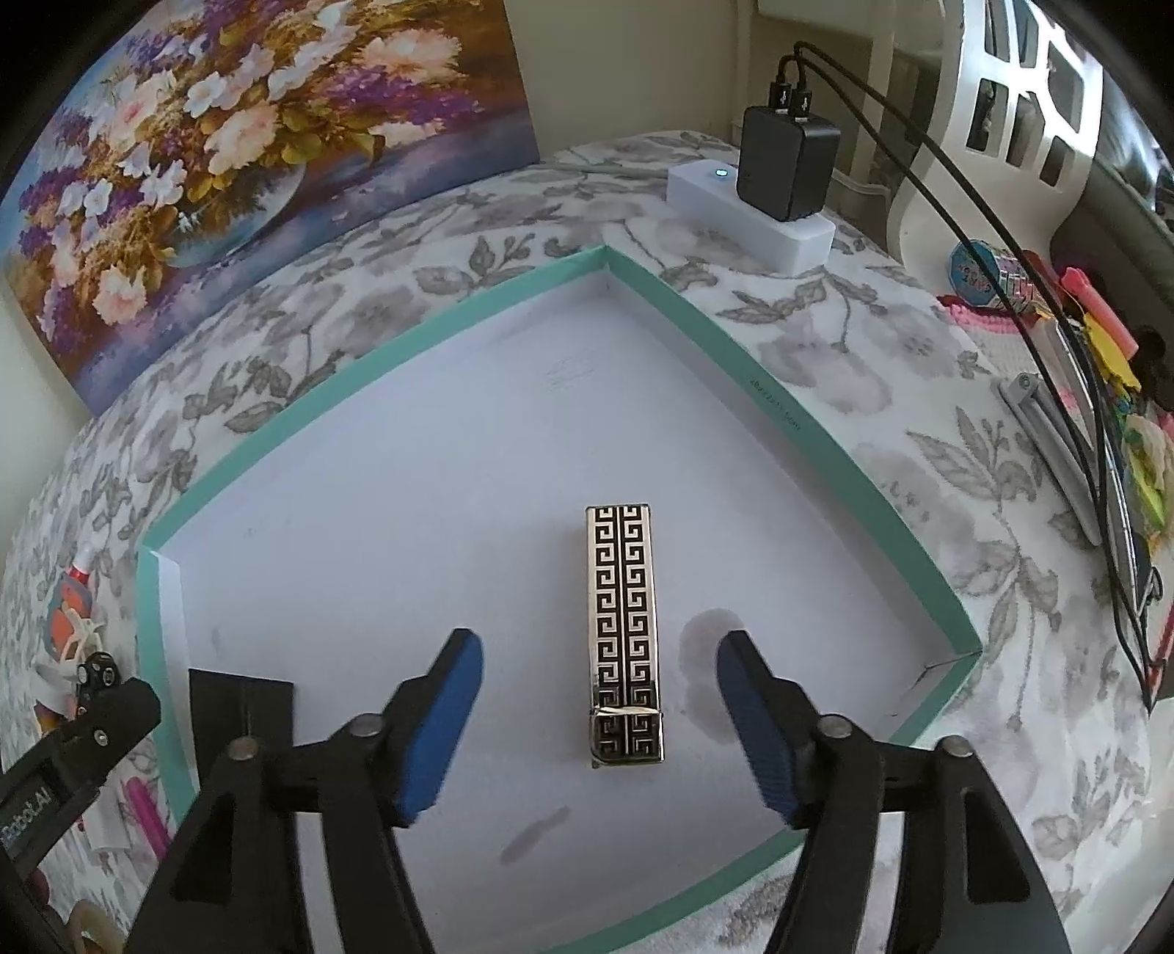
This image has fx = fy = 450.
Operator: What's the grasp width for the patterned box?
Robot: 1.9 cm
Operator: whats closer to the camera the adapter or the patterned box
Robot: The patterned box
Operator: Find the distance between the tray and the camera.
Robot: 13.5 cm
